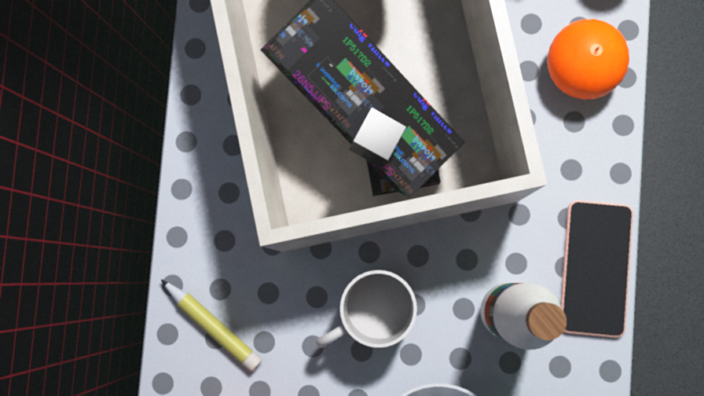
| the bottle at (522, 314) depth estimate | 74.4 cm |
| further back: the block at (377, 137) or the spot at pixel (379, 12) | the spot at pixel (379, 12) |
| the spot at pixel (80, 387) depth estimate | 131.4 cm |
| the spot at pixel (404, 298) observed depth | 94.0 cm |
